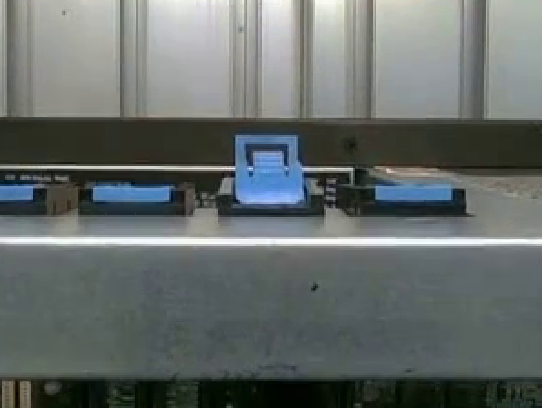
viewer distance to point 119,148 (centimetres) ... 23.5
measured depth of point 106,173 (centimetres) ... 23.4
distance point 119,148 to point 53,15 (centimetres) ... 5.5
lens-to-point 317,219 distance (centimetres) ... 10.0
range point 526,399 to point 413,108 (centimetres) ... 10.5
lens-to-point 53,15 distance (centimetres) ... 24.5
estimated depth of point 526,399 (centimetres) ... 24.3
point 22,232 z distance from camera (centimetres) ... 8.6
